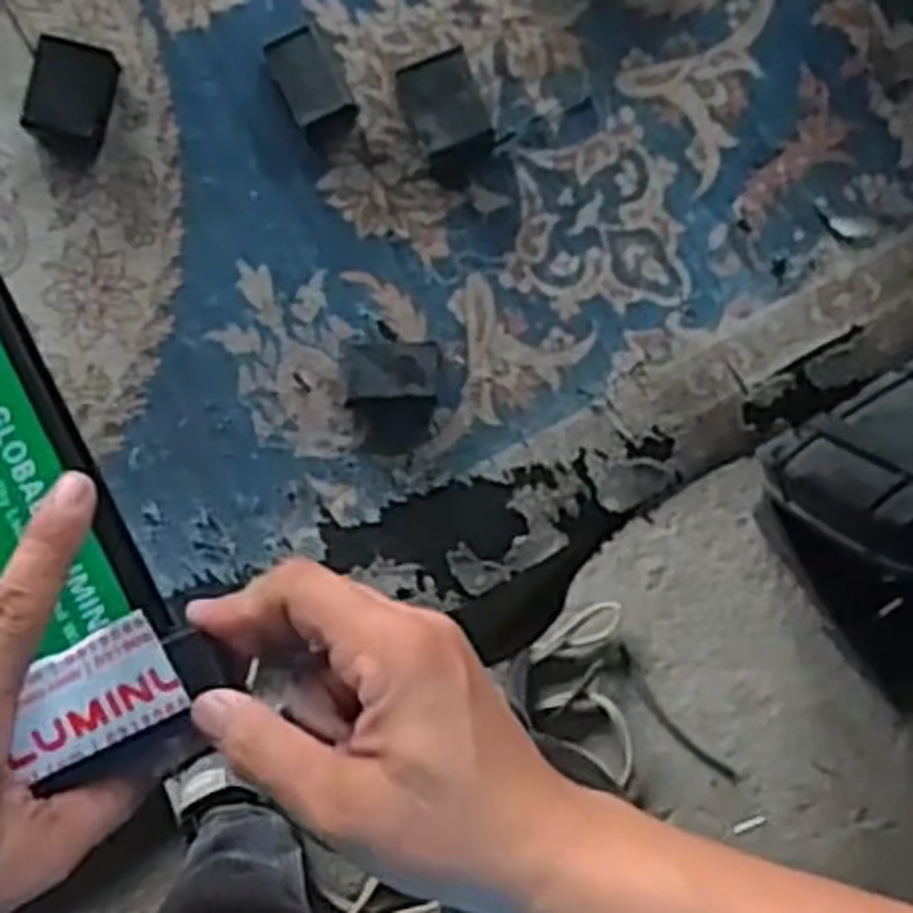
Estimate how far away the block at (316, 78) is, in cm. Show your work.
Endpoints: (288, 32), (341, 138)
Actual span ~ 5.3 cm
Span in pixels = sqrt((341 - 288)**2 + (138 - 32)**2) = 119 px
Focal length ~ 1160 px
Distance = focal length * actual span / span in pixels = 1160 * 5.3 / 119 = 51.7 cm
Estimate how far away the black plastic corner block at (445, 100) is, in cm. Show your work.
Endpoints: (422, 58), (464, 164)
Actual span ~ 5.1 cm
Span in pixels = sqrt((464 - 422)**2 + (164 - 58)**2) = 114 px
Distance = focal length * actual span / span in pixels = 1160 * 5.1 / 114 = 51.9 cm
